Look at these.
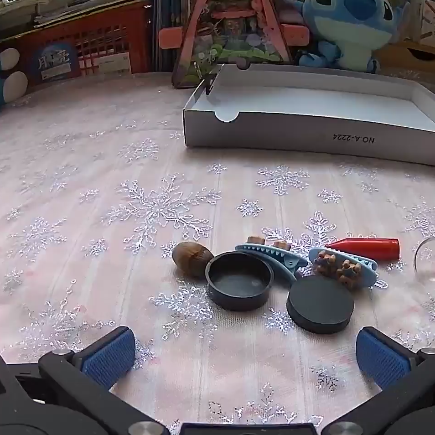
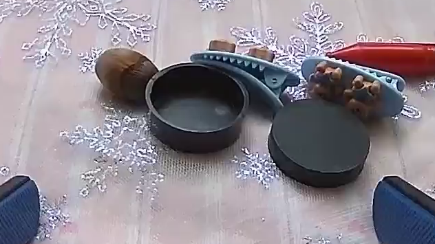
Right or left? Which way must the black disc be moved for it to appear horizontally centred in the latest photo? left
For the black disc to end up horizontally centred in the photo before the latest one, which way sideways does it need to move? left
